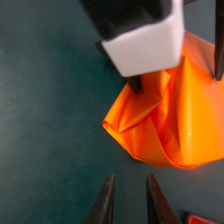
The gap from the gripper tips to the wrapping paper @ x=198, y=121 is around 3.0 in.
